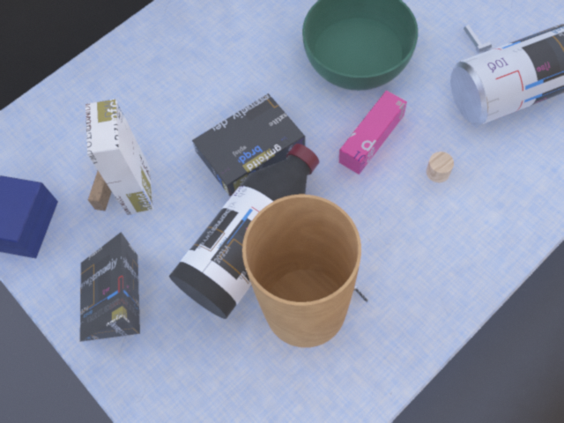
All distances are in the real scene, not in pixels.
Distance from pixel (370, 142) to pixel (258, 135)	111 mm
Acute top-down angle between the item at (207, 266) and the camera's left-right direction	55 deg
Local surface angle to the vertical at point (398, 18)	17 deg
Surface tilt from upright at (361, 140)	90 deg
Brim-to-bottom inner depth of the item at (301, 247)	146 mm
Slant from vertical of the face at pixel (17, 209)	90 deg
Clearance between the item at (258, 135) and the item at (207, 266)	9 mm
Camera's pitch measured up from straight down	25 deg
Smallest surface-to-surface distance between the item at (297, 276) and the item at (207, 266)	7 mm
